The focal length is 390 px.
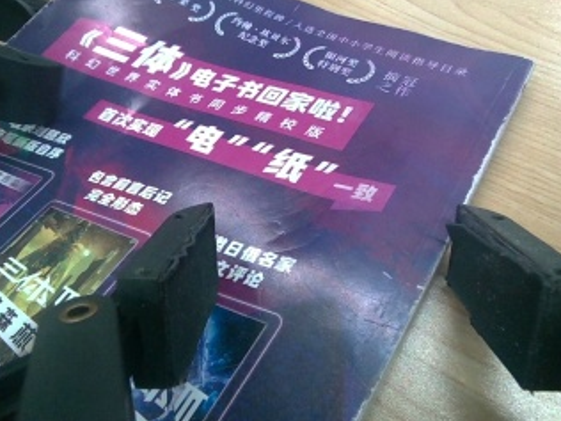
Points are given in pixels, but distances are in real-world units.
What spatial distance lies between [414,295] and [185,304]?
0.055m

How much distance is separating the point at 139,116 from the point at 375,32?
0.096 metres

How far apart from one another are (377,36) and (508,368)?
126 millimetres

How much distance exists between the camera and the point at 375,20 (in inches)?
6.63

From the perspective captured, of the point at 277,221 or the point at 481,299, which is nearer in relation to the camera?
the point at 481,299

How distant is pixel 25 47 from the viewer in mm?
162

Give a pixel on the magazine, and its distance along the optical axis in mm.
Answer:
(281, 130), 131 mm

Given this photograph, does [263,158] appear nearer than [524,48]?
Yes

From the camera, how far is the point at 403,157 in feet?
0.383

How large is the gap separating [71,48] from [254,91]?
0.081m

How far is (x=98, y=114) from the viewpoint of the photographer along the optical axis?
0.479ft

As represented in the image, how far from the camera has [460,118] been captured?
0.121m

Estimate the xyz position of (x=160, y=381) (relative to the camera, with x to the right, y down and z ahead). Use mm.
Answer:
(-20, 29, 66)

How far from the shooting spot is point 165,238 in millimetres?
75

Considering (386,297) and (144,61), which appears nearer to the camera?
(386,297)

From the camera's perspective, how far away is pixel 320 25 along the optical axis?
15.6 centimetres

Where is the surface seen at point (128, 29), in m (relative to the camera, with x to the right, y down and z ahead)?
(-0.063, -0.076, 0.163)

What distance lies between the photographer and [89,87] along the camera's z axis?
0.152 meters
